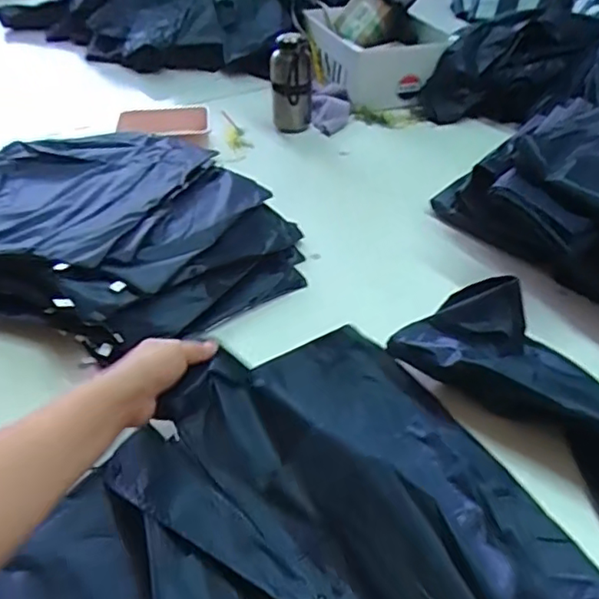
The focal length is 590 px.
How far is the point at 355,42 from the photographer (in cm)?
138.5

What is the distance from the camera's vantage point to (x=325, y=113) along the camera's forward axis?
1239mm

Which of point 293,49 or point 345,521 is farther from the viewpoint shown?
point 293,49

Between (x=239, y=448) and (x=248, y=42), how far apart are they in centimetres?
135.3

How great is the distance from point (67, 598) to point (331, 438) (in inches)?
9.48

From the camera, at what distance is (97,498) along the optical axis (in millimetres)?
525

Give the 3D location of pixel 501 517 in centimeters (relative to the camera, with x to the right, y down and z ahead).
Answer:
(17.3, 18.7, 51.0)

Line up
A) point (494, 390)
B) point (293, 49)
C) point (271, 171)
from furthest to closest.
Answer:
point (293, 49)
point (271, 171)
point (494, 390)

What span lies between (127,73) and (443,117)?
2.375ft

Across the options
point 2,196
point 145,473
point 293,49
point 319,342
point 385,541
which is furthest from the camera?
point 293,49

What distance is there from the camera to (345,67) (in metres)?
1.382

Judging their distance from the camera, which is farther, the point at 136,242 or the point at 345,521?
the point at 136,242

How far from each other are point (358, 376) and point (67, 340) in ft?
1.070

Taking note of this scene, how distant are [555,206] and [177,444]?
1.592ft

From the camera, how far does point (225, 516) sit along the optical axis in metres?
0.473

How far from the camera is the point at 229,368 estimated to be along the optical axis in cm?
56.0

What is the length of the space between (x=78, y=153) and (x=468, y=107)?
0.785 meters

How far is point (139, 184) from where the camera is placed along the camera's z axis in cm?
82.0

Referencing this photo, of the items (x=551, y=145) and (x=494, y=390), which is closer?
(x=494, y=390)

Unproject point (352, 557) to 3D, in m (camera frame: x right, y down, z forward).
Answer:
(0.040, 0.198, 0.456)

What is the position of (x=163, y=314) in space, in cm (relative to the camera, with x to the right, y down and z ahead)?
(-15.2, 1.7, 66.2)

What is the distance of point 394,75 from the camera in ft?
4.209

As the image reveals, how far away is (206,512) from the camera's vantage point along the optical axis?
0.475 m
